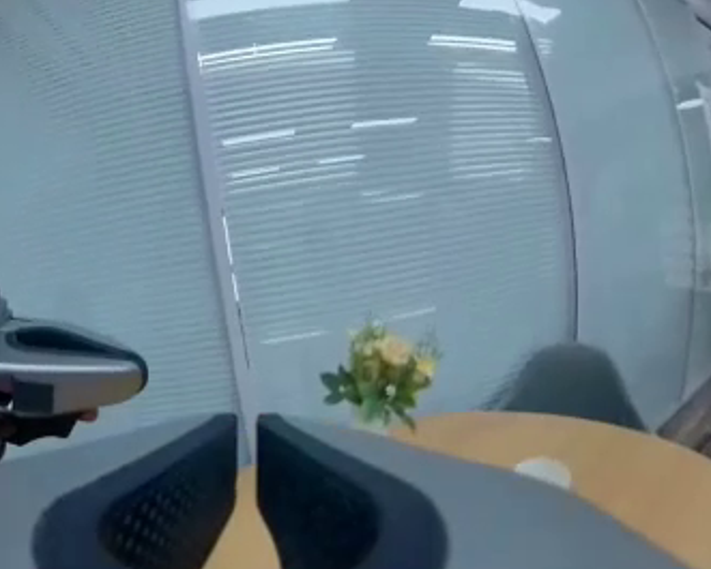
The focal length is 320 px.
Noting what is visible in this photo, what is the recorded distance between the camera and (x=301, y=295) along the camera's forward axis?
2.657 ft

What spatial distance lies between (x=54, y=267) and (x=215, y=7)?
0.843 metres

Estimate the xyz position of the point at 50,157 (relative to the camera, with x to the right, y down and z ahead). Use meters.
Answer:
(-0.760, -0.329, 0.543)

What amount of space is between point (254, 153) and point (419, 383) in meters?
0.624

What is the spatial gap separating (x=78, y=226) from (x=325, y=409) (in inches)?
32.34

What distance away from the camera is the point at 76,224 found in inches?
23.47

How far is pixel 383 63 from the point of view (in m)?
0.803

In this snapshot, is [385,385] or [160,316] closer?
[385,385]

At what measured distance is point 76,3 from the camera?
0.485 metres

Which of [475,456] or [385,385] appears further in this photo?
[475,456]

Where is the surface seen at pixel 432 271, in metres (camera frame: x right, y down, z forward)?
(0.210, -0.033, 0.916)

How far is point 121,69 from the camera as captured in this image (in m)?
0.577

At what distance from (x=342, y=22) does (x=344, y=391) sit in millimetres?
916

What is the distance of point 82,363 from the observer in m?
0.135

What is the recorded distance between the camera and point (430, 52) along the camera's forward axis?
2.768 ft

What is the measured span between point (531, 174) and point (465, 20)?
51.8 cm

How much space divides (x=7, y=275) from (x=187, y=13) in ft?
2.942

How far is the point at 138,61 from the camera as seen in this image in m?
0.589

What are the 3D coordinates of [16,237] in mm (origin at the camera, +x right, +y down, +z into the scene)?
(-872, -112, 534)

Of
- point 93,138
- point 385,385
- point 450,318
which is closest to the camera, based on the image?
point 385,385

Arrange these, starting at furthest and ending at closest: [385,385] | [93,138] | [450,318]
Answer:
[450,318] > [93,138] > [385,385]

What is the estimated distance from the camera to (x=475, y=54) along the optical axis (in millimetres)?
891

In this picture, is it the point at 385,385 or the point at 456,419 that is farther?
the point at 456,419
